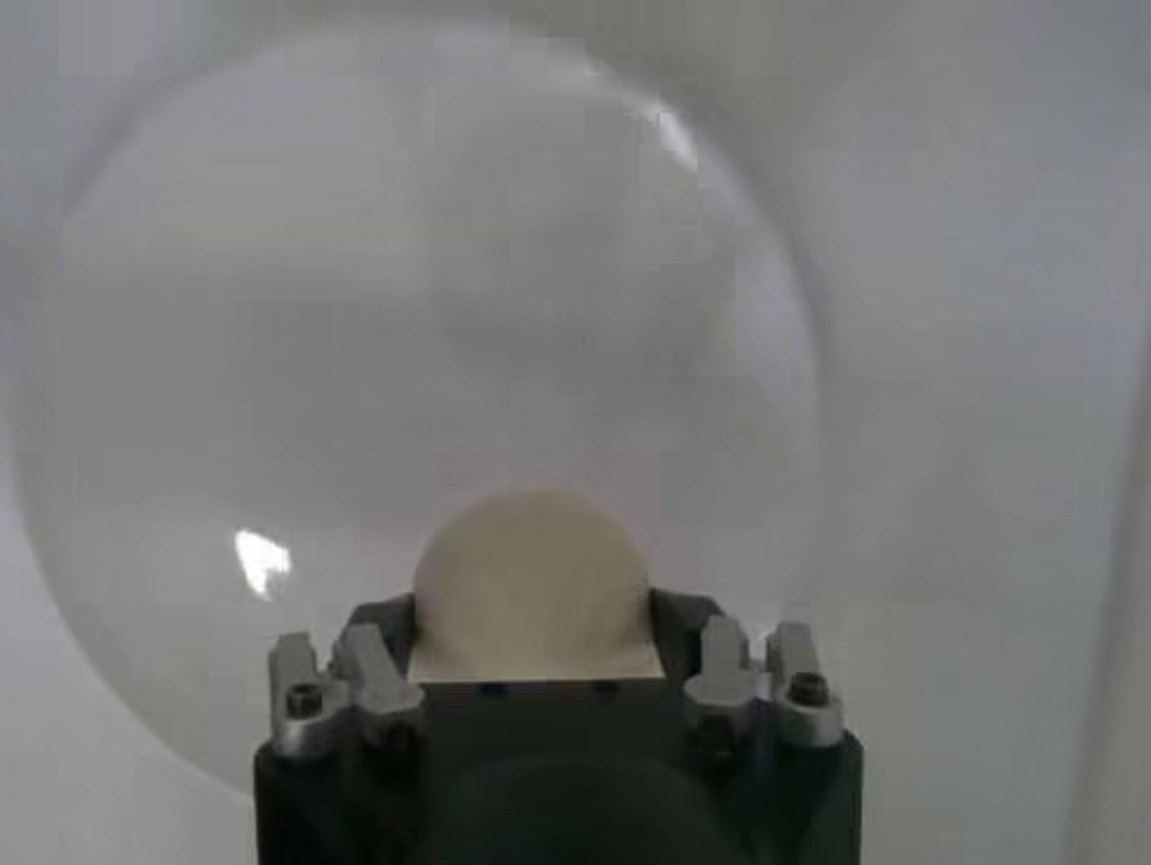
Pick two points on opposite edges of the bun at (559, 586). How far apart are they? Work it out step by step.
True size ≈ 7.1 cm
Edges: (414, 586), (649, 586)
Size in the image = 649 − 414 = 235 px
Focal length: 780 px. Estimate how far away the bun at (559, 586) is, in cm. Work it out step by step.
Depth = focal length × true size / size in the image = 780 × 7.1 / 235 = 23.6 cm
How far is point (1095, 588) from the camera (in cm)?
38.5
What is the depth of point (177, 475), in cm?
33.7
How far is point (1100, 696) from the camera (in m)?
0.38
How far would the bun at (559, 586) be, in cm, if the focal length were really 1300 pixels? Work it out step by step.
Depth = focal length × true size / size in the image = 1300 × 7.1 / 235 = 39.3 cm
